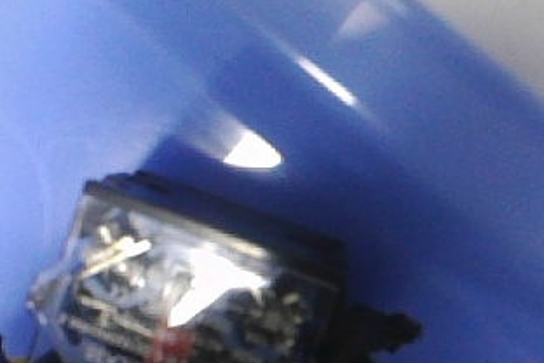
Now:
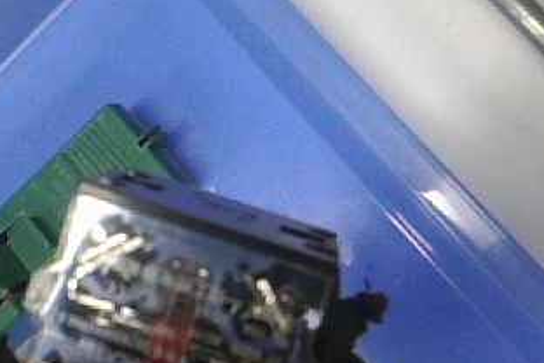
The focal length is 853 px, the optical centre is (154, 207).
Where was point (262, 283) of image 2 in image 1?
moved
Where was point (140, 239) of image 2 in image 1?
moved
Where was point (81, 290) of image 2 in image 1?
moved
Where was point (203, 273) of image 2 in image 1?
moved
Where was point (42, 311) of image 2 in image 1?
moved
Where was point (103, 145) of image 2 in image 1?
out of view
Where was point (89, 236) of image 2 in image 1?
moved
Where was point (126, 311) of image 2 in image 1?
moved
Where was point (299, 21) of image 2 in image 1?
out of view
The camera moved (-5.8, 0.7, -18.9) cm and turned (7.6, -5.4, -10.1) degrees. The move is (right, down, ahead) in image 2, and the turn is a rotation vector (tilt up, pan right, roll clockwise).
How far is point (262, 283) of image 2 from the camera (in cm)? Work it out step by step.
In image 1: it moved, so can't triangulate
Depth ≈ 10.2 cm
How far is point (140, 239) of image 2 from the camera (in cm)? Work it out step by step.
In image 1: it moved, so can't triangulate
Depth ≈ 10.5 cm
